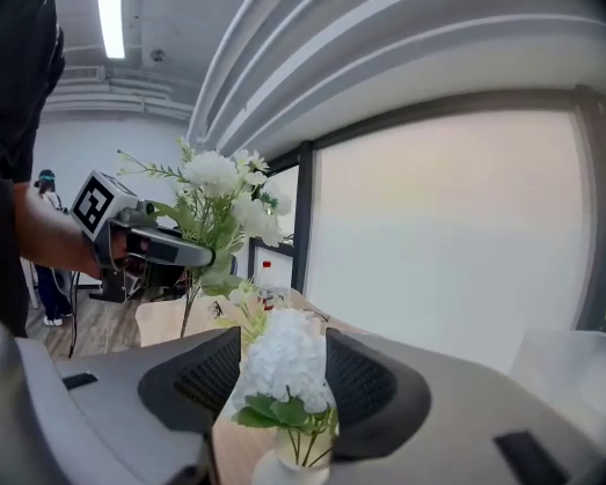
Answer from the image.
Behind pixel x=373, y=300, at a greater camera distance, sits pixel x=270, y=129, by 143 mm.
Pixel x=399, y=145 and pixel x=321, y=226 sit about 663 mm from each other.
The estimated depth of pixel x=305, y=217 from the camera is 1223 mm.
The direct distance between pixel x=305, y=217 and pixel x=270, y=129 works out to 654 mm.
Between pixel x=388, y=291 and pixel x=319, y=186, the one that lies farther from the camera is pixel x=319, y=186.
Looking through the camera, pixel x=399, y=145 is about 744 mm away.
